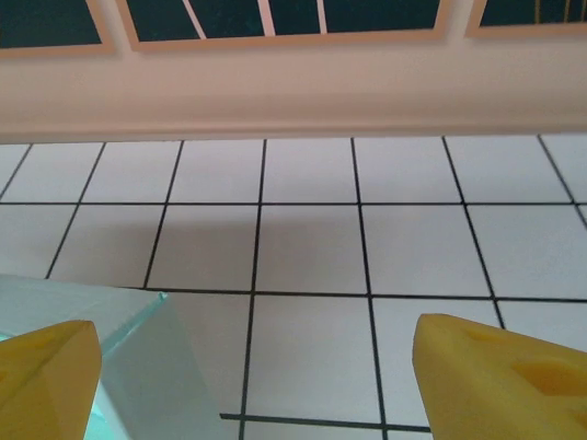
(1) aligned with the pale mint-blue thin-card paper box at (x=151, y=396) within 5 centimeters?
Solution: No
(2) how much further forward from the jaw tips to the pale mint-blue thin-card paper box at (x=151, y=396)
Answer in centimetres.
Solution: About 4.1 centimeters
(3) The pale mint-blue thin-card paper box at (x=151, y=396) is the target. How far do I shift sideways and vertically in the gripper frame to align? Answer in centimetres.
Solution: Left: 3.8 centimeters / down: 7.3 centimeters
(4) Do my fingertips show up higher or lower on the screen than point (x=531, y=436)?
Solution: Higher
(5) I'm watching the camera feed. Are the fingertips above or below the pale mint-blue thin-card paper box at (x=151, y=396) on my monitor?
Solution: Above
